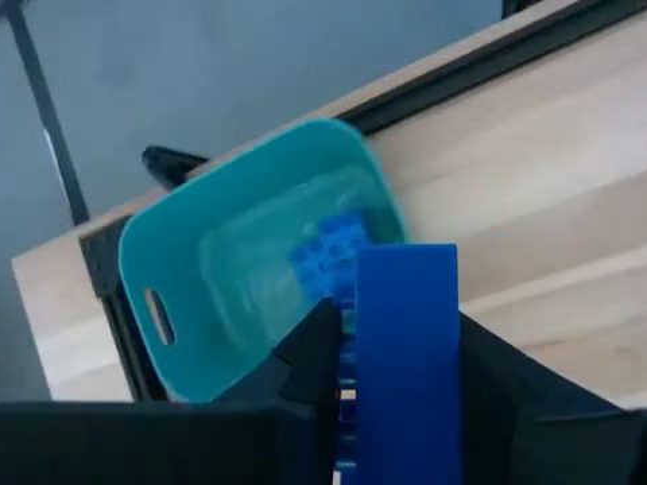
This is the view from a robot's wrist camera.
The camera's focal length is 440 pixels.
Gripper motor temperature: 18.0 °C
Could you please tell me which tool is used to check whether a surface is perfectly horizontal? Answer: A spirit level
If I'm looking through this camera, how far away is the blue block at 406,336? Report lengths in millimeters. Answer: 87 millimetres.
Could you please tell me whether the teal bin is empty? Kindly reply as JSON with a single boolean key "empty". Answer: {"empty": false}
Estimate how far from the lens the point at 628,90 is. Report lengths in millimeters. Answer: 278 millimetres.
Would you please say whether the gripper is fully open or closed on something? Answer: Closed on something
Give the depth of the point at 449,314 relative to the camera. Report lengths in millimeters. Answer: 87 millimetres.
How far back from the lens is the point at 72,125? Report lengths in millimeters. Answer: 1380 millimetres.
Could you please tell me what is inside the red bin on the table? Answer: The bin is teal, not red; it holds a blue studded block.
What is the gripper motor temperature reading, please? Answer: 18.0 °C
